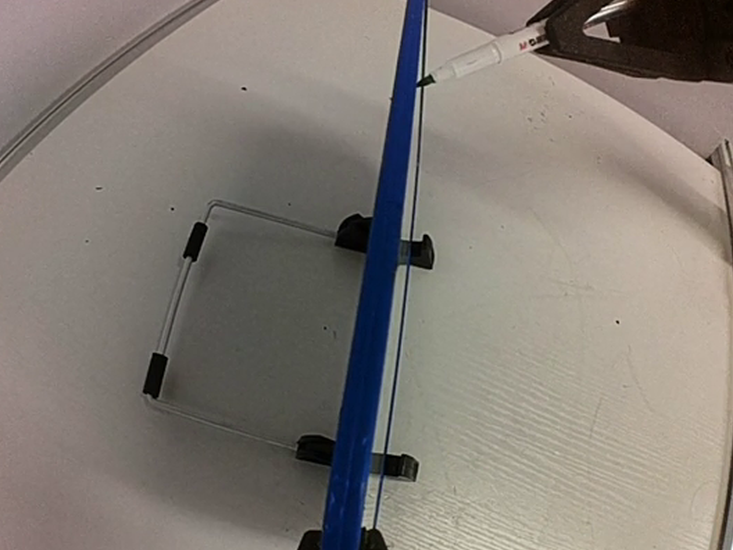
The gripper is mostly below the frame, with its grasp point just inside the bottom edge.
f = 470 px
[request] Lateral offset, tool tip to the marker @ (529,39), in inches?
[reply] Right by 2.8 in.
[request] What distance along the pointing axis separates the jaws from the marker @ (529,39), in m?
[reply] Approx. 0.126 m.
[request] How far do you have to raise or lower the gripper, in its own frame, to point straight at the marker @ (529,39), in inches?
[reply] Up by 4.5 in.
